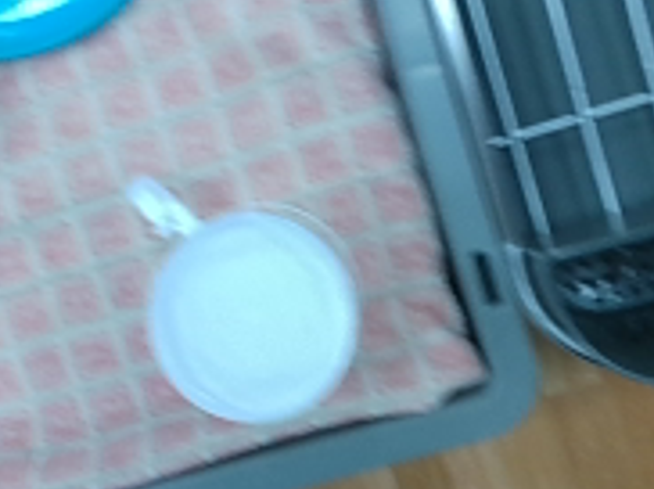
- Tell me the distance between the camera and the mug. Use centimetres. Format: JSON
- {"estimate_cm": 35.4}
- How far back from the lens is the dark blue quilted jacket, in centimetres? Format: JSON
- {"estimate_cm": null}
